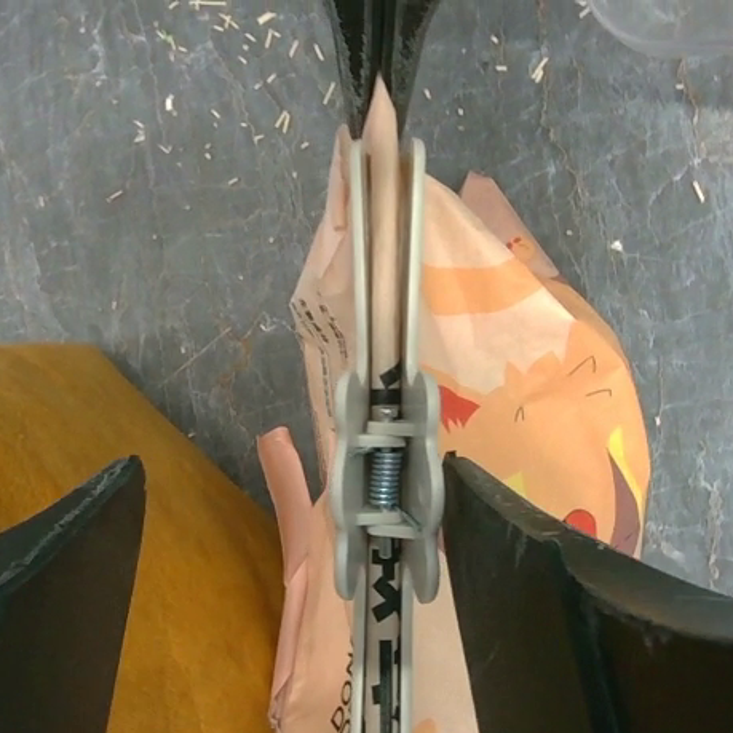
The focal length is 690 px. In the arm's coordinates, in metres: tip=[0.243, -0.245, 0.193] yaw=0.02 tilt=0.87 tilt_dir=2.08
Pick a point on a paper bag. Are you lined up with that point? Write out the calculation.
Paper bag: pixel (518, 347)
Where the gripper would land if lowered vertically: (497, 377)
Error right in the image ~ 0.030 m
Error up in the image ~ 0.022 m
Image right, in the arm's axes = (cos(yaw), sin(yaw)) = (cos(0.02), sin(0.02)) = (1.000, 0.020)
Image up, in the arm's axes = (-sin(yaw), cos(yaw)) = (-0.020, 1.000)
Move = error right * image right + error up * image up = 0.030 * (1.000, 0.020) + 0.022 * (-0.020, 1.000) = (0.030, 0.023) m
Goal = tip + move = (0.243, -0.245) + (0.030, 0.023) = (0.273, -0.222) m
Distance to move = sqrt(0.030**2 + 0.023**2) = 0.038 m
Lined up (within 0.02 m)? 0.038 >= 0.02, so no
